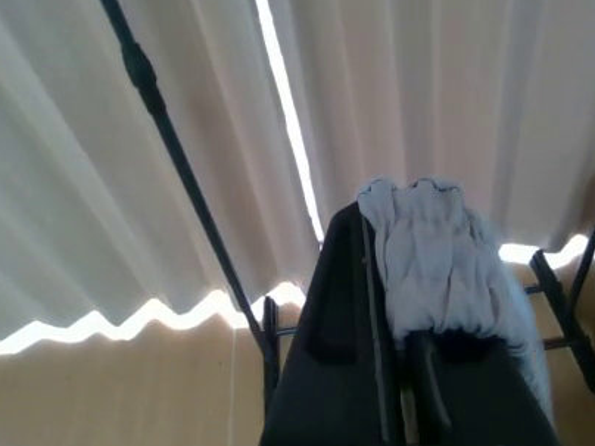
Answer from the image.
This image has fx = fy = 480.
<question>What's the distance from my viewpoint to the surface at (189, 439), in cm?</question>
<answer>~116.4 cm</answer>
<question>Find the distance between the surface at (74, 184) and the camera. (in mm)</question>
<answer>~1063 mm</answer>
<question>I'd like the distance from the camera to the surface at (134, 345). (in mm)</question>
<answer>~1373 mm</answer>
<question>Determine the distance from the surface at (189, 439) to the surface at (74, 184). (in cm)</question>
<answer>~63.9 cm</answer>
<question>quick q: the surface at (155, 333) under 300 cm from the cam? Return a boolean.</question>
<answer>true</answer>
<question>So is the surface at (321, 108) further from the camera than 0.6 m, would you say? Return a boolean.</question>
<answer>true</answer>
